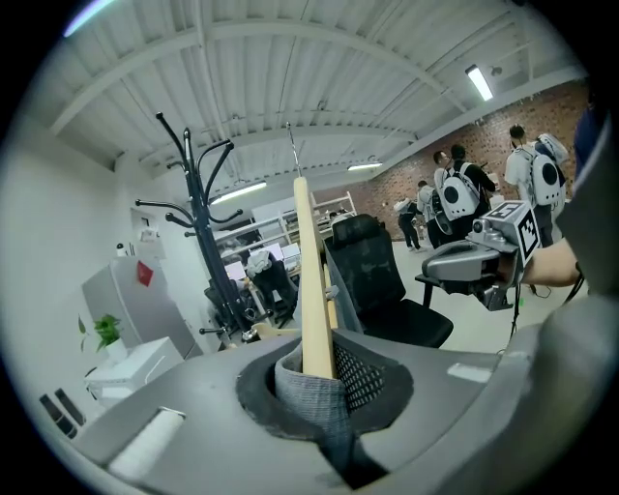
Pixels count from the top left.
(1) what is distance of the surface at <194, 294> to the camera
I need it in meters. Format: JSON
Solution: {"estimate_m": 1.86}
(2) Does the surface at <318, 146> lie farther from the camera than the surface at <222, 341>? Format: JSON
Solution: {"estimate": true}
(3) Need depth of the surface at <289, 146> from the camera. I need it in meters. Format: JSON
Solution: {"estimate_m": 2.27}
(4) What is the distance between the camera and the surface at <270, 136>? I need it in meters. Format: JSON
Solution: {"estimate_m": 1.72}
